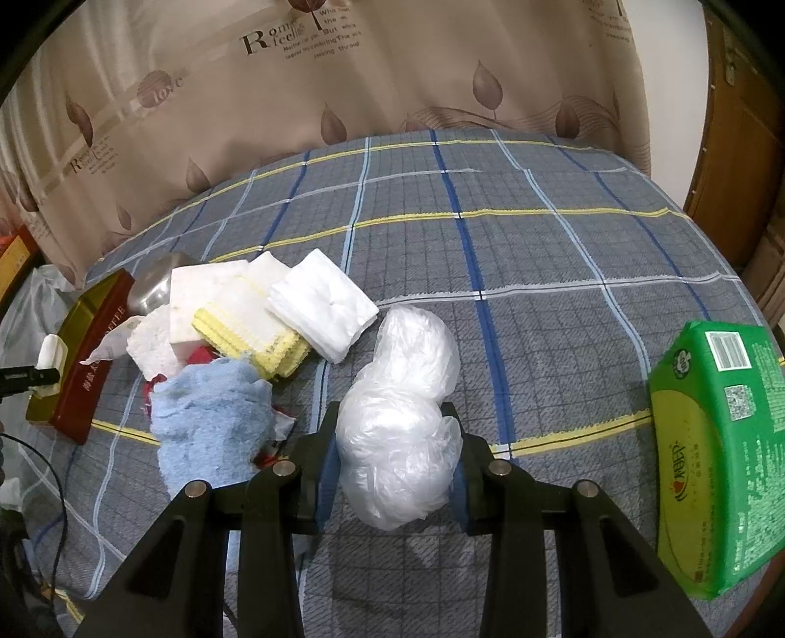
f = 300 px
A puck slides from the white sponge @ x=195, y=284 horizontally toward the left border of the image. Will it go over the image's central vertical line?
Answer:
No.
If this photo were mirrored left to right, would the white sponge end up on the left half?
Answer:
No.
